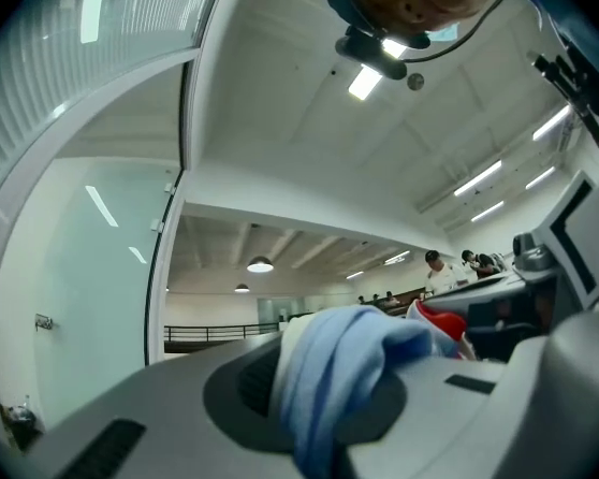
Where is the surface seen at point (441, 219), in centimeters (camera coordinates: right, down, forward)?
(499.6, -78.5, 462.4)

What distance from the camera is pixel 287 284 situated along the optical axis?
287.75 inches

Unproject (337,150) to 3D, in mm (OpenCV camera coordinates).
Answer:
(685, -1618, 2728)

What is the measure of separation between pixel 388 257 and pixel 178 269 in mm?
8682

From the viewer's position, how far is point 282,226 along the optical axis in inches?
72.19

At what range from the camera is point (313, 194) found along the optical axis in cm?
210.3

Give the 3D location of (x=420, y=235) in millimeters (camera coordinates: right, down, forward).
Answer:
(2904, -131, 3374)

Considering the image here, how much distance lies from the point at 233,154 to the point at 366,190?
2359mm

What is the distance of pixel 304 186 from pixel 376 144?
178.4 centimetres

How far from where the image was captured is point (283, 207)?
1752 mm

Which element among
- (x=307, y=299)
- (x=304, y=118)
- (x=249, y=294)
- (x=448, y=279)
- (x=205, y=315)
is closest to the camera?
(x=448, y=279)

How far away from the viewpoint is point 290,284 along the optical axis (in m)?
7.364

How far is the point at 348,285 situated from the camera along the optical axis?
8.182 meters

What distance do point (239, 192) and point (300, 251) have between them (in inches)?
195.33

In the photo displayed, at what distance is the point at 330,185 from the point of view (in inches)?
94.66

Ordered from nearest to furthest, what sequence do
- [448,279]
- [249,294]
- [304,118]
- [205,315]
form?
[448,279]
[304,118]
[205,315]
[249,294]

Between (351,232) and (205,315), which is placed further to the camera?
(205,315)

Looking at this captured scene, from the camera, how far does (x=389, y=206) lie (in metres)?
3.108

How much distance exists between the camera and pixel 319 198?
2.128 meters

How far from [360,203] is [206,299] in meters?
6.245

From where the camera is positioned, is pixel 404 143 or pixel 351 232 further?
pixel 404 143

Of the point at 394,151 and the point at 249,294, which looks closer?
the point at 394,151

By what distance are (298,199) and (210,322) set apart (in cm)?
602.7
